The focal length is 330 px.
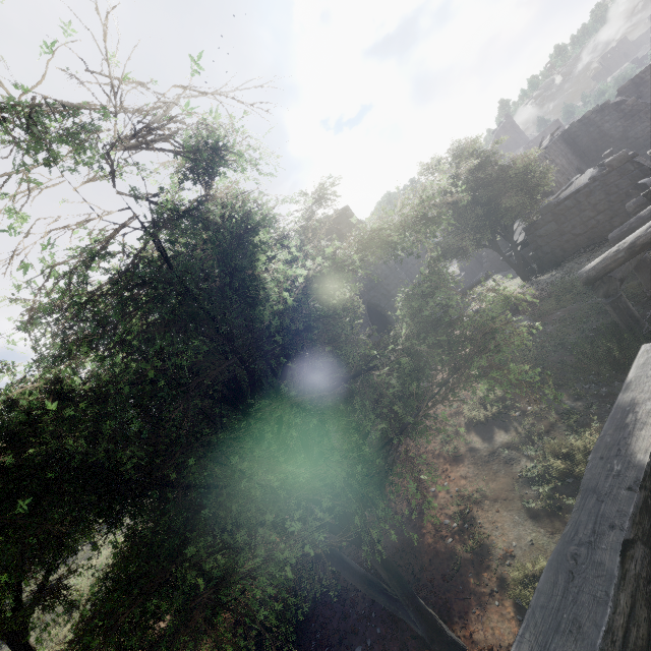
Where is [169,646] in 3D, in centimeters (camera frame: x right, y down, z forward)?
(-106, 217, 220)

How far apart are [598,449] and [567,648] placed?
4.93 ft

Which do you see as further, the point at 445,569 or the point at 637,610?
the point at 445,569

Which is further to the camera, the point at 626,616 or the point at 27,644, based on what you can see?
the point at 27,644

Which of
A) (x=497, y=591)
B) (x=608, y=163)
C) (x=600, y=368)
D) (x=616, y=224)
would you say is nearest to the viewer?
(x=497, y=591)

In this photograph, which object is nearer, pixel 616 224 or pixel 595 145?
pixel 616 224

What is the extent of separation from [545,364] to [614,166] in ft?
32.2

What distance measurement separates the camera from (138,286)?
238 cm

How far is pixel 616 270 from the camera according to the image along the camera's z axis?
770cm

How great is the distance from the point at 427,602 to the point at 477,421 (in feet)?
13.1

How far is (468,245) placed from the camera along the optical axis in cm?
1555

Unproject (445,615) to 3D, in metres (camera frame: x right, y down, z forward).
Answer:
(1.88, 4.56, 5.11)

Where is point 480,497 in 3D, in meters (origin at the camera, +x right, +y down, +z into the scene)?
(3.08, 3.42, 6.46)

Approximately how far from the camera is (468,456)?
7.45 metres

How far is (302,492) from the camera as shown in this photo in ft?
12.0

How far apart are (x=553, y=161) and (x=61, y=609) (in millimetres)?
40107

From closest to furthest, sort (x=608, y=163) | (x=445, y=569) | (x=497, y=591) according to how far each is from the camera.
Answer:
(x=497, y=591) < (x=445, y=569) < (x=608, y=163)

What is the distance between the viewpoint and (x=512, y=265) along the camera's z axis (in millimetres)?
15938

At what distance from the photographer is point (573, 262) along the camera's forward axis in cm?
1411

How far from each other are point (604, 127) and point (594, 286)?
28.4 m

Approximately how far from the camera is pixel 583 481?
2.50 m

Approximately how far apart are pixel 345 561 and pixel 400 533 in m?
2.32

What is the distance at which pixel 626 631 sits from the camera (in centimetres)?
177
